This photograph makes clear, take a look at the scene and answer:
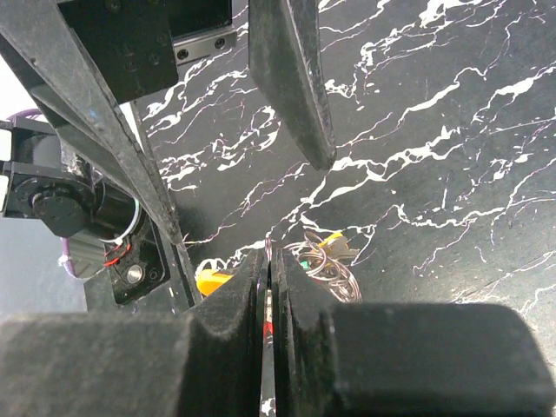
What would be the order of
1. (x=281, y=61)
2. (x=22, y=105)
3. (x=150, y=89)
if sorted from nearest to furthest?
(x=281, y=61)
(x=150, y=89)
(x=22, y=105)

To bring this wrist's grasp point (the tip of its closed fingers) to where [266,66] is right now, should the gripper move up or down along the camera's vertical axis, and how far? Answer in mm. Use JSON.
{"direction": "up", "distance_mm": 82}

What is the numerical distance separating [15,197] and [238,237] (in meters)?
0.192

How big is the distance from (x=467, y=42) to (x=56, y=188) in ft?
1.307

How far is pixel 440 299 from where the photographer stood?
0.848ft

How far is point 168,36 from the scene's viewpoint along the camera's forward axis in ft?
0.476

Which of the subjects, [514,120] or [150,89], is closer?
[150,89]

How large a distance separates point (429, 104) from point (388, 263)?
155mm

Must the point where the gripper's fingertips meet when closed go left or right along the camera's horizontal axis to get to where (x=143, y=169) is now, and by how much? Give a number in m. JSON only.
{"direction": "left", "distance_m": 0.037}

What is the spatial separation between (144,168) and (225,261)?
0.236 m

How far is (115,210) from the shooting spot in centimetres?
35.5

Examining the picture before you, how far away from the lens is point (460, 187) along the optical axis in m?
0.281

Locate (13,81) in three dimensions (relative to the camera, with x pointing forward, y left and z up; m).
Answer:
(0.532, 0.417, 0.205)

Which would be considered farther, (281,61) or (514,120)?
(514,120)

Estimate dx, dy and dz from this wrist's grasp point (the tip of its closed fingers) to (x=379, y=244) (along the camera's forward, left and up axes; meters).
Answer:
(0.141, -0.093, -0.011)

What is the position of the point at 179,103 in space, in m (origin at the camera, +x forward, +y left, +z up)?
(0.449, 0.131, 0.142)

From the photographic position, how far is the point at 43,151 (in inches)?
11.43

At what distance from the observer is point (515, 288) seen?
243mm

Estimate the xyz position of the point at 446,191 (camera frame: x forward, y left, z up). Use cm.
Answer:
(28.4, -14.1, 1.7)

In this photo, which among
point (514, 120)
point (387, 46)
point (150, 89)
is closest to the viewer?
point (150, 89)

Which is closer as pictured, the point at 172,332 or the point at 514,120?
the point at 172,332

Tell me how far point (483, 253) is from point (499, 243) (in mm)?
14

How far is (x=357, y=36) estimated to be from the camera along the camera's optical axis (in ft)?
1.231

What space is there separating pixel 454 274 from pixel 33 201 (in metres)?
0.347

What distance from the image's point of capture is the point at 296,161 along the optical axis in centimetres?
35.0

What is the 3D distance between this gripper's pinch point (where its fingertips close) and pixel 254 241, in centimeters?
18.8

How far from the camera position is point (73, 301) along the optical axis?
1.320 ft
